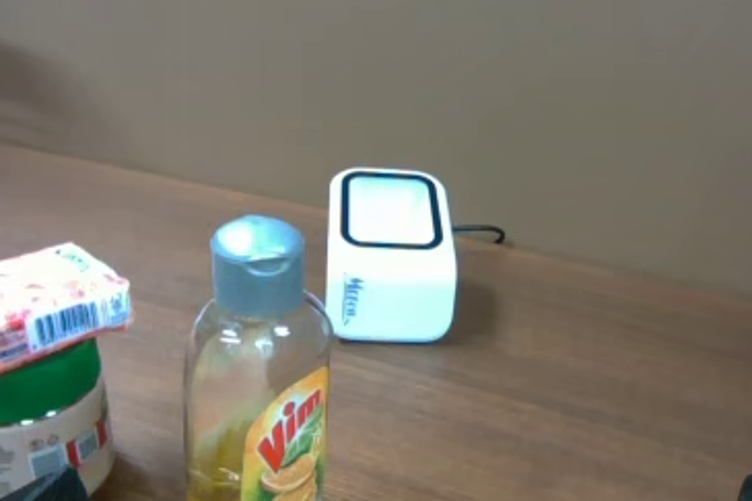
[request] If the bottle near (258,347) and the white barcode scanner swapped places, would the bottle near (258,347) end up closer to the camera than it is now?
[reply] No.
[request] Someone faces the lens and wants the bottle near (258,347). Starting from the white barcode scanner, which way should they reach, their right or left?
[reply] Right.
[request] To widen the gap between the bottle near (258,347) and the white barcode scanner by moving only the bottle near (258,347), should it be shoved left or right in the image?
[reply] Left.
